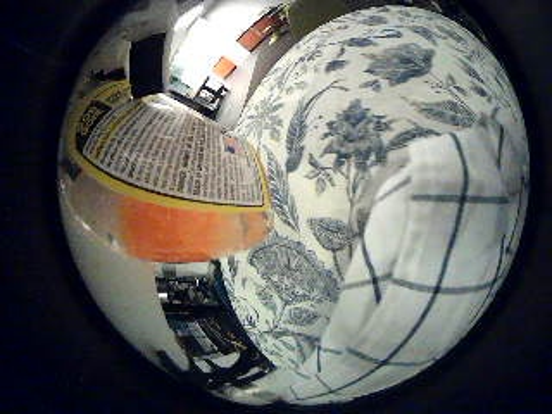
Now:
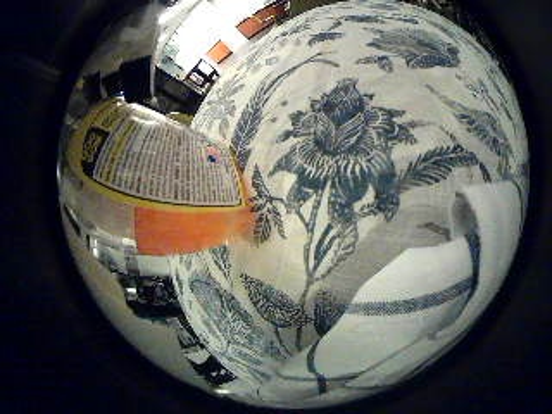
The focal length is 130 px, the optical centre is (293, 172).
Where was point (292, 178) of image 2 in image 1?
[333, 155]
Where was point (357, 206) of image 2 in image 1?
[368, 162]
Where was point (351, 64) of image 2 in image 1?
[356, 89]
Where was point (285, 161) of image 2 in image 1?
[329, 148]
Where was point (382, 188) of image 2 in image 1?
[377, 153]
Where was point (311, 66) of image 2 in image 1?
[332, 91]
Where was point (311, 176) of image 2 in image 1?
[343, 153]
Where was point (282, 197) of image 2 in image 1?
[330, 166]
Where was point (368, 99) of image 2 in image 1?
[367, 111]
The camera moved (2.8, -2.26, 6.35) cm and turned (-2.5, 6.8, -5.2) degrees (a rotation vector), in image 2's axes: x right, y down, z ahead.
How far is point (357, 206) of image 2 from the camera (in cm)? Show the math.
Match in image 1: (368, 162)
Lens distortion: too large to triangulate
Estimated depth ≈ 5.0 cm
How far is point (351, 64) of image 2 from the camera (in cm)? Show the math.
Match in image 1: (356, 89)
Lens distortion: too large to triangulate
Estimated depth ≈ 7.0 cm
